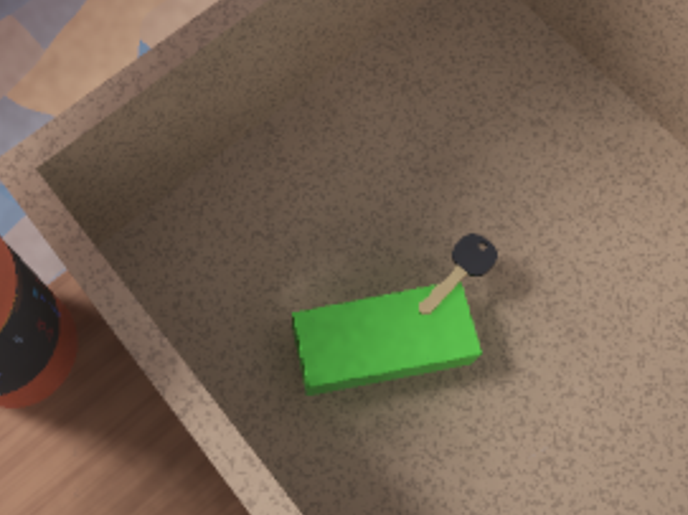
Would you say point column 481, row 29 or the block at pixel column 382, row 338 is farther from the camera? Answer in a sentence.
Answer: Point column 481, row 29 is farther.
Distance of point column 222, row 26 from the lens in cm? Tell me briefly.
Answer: Close to 37.9 cm.
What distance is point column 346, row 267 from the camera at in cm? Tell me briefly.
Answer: Maybe 47.6 cm.
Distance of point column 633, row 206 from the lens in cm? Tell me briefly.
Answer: 49.4 cm.
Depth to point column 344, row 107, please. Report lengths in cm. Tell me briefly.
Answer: 50.0 cm or so.
